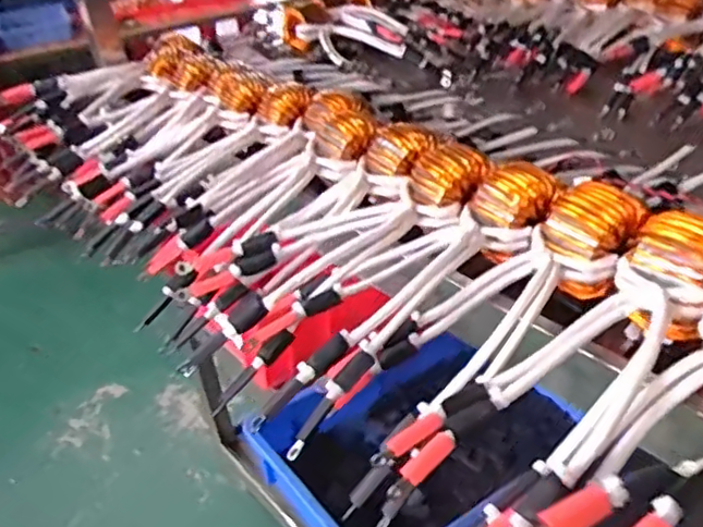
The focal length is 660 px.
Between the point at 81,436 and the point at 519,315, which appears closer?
the point at 519,315

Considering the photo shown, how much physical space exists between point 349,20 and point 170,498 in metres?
1.079

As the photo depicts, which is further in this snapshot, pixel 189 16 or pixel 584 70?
pixel 189 16

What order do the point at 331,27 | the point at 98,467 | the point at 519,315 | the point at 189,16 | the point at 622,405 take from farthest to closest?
the point at 189,16 > the point at 98,467 > the point at 331,27 > the point at 519,315 > the point at 622,405

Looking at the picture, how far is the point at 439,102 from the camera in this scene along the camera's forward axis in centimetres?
81.5

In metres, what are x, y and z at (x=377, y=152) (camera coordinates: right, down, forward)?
(0.026, -0.108, 0.647)

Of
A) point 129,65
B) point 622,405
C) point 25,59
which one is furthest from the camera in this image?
point 25,59

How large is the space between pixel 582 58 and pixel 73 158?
2.265 ft

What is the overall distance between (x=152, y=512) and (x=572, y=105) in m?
1.195

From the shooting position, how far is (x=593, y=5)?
1069 mm

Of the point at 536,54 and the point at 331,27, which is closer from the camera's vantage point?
the point at 536,54

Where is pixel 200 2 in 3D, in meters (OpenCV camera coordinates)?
(-0.607, -1.046, 2.657)

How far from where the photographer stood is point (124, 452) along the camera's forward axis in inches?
64.34

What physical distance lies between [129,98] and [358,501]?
661mm

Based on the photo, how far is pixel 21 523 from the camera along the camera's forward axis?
58.32 inches

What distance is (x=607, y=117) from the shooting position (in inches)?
33.60

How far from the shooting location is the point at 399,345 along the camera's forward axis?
506mm

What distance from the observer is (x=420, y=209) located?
1.887ft

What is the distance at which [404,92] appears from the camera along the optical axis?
2.704 ft

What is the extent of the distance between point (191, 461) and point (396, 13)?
3.580 ft

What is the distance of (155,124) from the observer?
844 mm

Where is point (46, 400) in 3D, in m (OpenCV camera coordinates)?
(-1.007, 0.452, 2.179)

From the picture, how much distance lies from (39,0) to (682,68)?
2.134m
